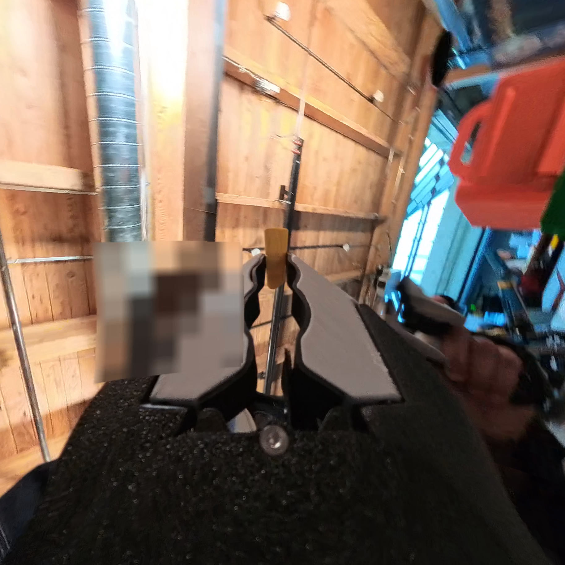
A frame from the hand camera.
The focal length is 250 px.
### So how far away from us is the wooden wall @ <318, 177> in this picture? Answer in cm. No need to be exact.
391 cm

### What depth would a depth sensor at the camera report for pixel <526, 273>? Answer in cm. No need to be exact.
237 cm

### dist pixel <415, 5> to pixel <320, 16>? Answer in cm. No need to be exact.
242 cm

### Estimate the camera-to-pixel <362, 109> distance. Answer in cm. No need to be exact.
414 cm

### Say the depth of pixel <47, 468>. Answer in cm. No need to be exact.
28 cm

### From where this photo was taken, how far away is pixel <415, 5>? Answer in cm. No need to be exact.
416 cm

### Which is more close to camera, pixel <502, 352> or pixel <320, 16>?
pixel <502, 352>

